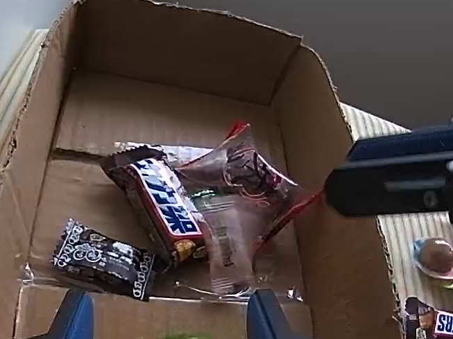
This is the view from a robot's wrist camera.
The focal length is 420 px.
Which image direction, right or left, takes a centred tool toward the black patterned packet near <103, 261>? left
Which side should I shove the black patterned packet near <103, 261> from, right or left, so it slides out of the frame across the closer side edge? right
